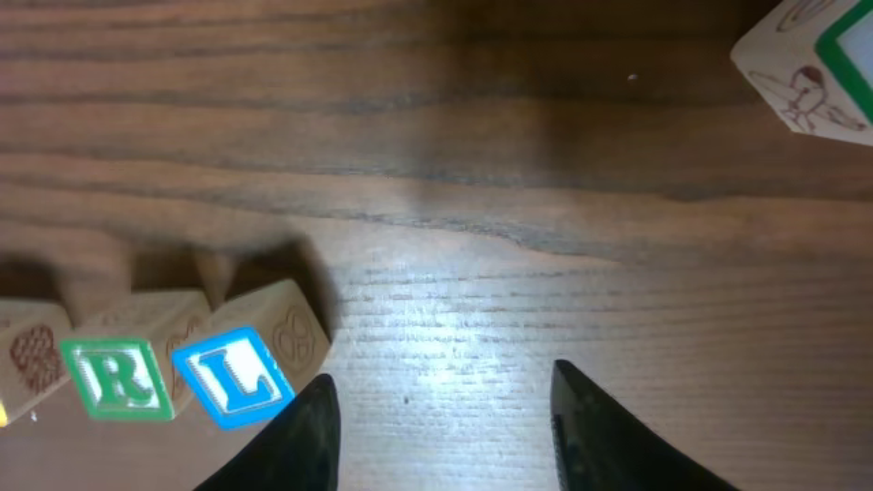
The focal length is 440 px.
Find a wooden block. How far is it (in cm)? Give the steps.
Pixel: (34, 321)
Edges: (35, 302), (35, 405)
Span in pixels = 405 − 302 = 103 px
True span ≈ 3.6 cm
Distance from the camera = focal length × true span ÷ span in pixels = 440 × 3.6 ÷ 103 = 15.4 cm
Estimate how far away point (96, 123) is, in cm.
13.6
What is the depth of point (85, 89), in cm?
13.3
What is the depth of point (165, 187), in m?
0.142
